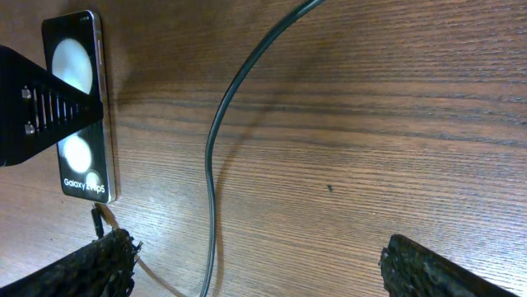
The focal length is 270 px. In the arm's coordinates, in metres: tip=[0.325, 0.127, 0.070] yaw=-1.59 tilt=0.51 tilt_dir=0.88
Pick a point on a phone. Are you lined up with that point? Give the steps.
Phone: at (72, 33)
Where the gripper would land: (311, 190)
Offset right in the picture ~ -0.207 m
Offset up in the picture ~ 0.116 m
Picture right, in the arm's axes = (cos(yaw), sin(yaw)) = (cos(-1.59), sin(-1.59)) = (-0.019, -1.000)
Picture up, in the arm's axes = (-sin(yaw), cos(yaw)) = (1.000, -0.019)
Move = offset right * picture right + offset up * picture up = -0.207 * (-0.019, -1.000) + 0.116 * (1.000, -0.019) = (0.120, 0.205) m
Target = tip + move = (0.325, 0.127) + (0.120, 0.205) = (0.445, 0.332) m
Distance to move = sqrt(0.120**2 + 0.205**2) = 0.238 m
Lined up (within 0.02 m)? 0.238 >= 0.02, so no
